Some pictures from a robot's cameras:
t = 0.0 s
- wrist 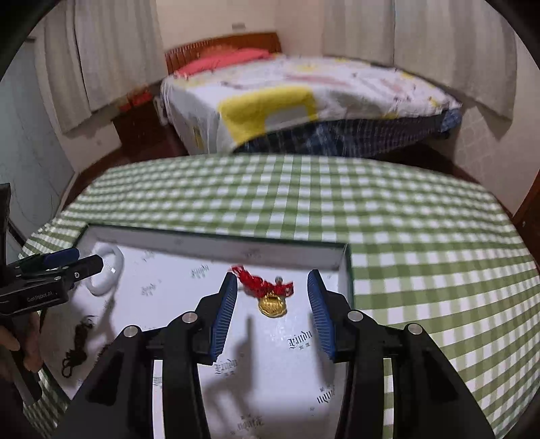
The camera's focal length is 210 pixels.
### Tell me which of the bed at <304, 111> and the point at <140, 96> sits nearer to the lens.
The bed at <304, 111>.

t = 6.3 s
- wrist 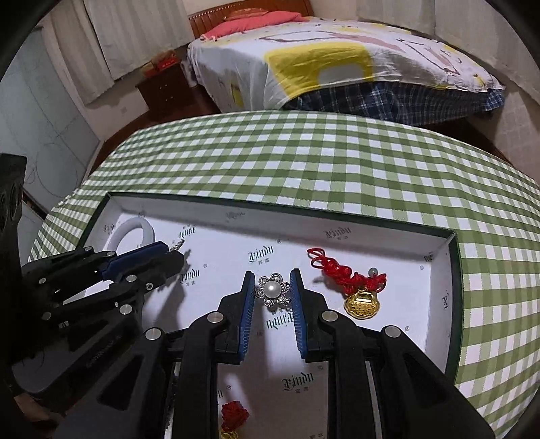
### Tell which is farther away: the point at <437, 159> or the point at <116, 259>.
The point at <437, 159>.

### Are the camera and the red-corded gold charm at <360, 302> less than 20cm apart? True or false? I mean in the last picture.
True.

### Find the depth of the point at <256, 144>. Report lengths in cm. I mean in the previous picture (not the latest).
38.9cm.

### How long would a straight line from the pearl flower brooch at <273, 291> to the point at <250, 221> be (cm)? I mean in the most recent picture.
5.2cm.

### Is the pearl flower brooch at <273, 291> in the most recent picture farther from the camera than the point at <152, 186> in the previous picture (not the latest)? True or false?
False.

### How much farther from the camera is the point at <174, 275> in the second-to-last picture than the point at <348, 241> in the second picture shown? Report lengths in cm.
5.6cm.

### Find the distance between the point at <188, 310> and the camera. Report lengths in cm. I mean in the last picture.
13.5cm.

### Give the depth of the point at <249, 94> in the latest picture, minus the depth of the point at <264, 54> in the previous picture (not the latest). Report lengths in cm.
-114.7cm.

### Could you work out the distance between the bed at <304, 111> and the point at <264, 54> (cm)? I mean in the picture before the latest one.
181.9cm.

